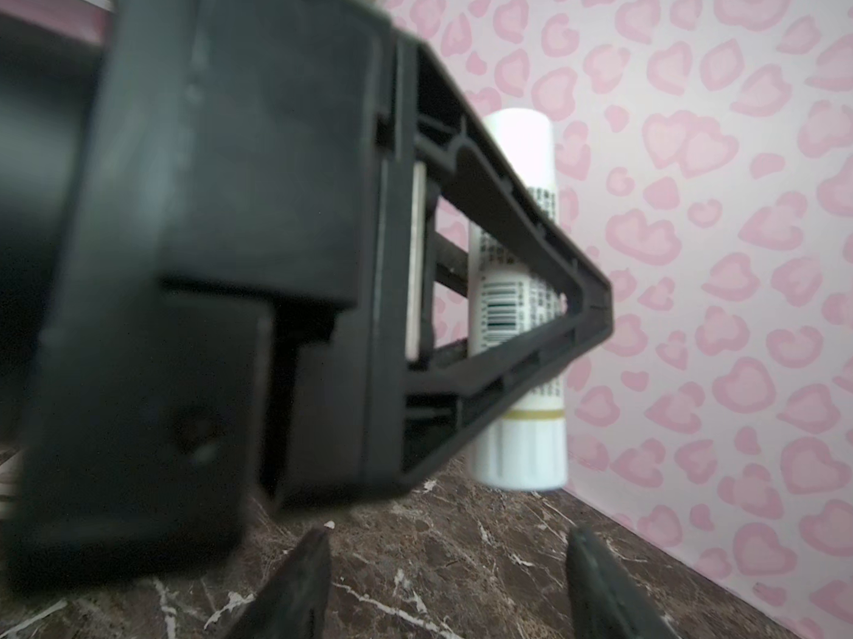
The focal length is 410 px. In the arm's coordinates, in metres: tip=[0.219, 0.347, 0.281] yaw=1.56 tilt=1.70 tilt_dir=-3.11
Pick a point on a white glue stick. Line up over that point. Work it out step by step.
White glue stick: pixel (517, 457)
Going straight down, the gripper lands at: (442, 519)
Gap right in the image ≈ 0.012 m
Gap up in the image ≈ 0.004 m
Image right, in the arm's axes = (cos(yaw), sin(yaw)) = (cos(1.56), sin(1.56)) = (0.011, 1.000)
Image up, in the arm's axes = (-sin(yaw), cos(yaw)) = (-1.000, 0.011)
Move = gap right × image right + gap up × image up = 0.012 × (0.011, 1.000) + 0.004 × (-1.000, 0.011) = (-0.004, 0.012) m
Goal = tip + move = (0.219, 0.347) + (-0.004, 0.012) = (0.215, 0.359) m
Distance to move = √((-0.004)² + 0.012²) = 0.013 m
Lined up to begin with (within 0.02 m)? 0.013 < 0.02, so yes
